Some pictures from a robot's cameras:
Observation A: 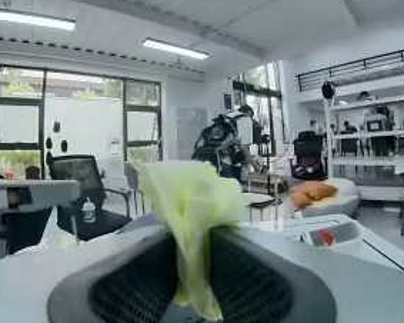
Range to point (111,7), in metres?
approximately 2.06 meters
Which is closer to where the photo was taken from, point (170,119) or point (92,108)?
point (92,108)
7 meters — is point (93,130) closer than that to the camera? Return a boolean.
true
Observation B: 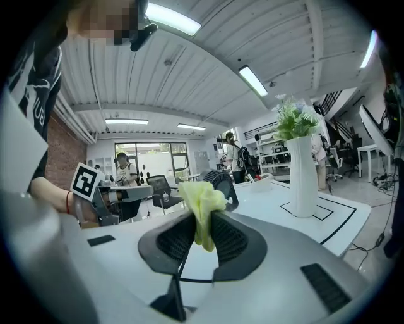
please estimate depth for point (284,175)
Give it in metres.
approximately 2.83 meters
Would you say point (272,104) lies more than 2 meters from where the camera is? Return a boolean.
true
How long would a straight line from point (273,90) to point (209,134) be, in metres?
approximately 3.62 meters
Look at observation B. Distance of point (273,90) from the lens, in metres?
approximately 2.12 meters
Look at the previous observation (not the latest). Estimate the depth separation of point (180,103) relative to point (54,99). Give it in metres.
approximately 1.23 meters
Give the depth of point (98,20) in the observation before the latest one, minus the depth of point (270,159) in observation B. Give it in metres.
-1.02 meters
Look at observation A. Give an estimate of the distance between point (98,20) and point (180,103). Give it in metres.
approximately 2.55 meters
